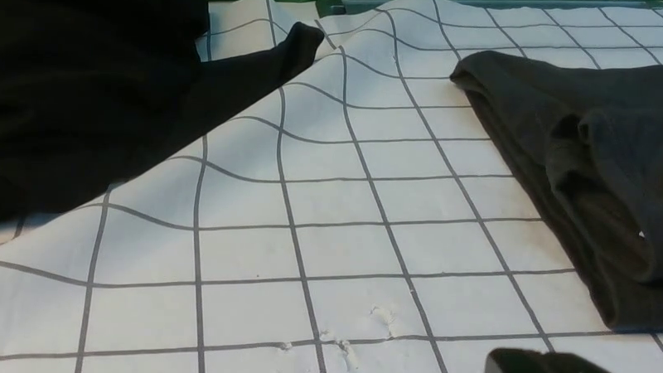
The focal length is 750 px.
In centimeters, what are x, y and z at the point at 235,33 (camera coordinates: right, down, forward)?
(-6.9, -11.0, 53.5)

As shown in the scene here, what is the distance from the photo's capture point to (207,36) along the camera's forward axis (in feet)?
1.758

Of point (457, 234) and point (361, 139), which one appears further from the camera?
point (361, 139)

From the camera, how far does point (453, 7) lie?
601 millimetres

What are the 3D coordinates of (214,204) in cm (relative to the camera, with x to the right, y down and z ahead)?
(-5.9, 0.9, 37.4)

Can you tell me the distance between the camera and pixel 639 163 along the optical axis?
37.5 cm

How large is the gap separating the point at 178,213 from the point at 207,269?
4.1 centimetres

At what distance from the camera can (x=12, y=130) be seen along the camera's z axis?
32.1 centimetres

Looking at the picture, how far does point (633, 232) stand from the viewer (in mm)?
337

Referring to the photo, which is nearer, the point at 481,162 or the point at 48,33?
the point at 48,33

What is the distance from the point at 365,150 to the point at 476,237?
91mm

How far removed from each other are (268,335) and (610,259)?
15.4 centimetres

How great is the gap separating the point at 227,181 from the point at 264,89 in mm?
93

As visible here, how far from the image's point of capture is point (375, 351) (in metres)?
0.305

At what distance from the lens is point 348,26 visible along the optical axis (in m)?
0.569

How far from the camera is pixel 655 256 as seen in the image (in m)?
0.319

